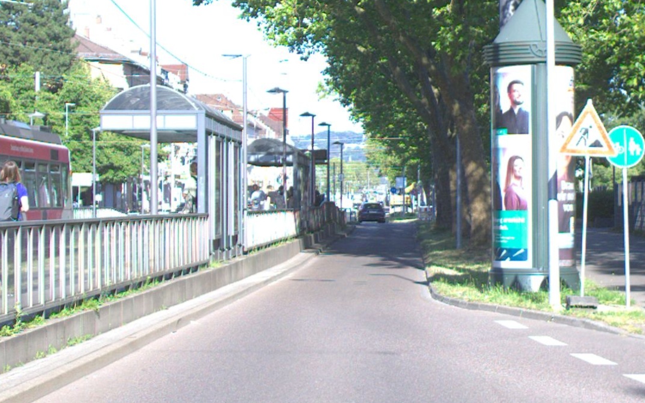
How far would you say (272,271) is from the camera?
44.9 meters

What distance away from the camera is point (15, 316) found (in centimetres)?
1737

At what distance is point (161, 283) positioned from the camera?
2711cm

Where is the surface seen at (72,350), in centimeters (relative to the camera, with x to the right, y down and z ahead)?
(-235, 140, 1943)

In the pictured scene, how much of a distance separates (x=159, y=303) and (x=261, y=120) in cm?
2098

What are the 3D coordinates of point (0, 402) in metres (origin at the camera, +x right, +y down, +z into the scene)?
(-2.44, 1.52, 15.64)

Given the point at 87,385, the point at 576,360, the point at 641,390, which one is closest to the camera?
the point at 87,385

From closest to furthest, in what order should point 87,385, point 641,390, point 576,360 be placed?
1. point 87,385
2. point 641,390
3. point 576,360

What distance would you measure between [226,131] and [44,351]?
61.6ft

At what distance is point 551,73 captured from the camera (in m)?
35.3

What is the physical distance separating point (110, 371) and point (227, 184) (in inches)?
722

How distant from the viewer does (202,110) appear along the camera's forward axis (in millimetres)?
42936

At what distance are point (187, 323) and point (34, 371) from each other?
30.1 feet

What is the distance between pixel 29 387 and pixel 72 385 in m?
0.50

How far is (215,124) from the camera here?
36.0 m

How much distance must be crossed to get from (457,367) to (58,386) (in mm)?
5716

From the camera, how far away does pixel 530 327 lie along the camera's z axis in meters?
28.9

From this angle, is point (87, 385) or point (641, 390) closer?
point (87, 385)

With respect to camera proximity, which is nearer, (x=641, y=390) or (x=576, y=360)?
(x=641, y=390)

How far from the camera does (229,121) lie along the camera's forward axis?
3674 cm

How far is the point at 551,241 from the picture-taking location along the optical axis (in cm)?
3520

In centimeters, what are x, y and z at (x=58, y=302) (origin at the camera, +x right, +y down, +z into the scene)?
(-250, 95, 1956)
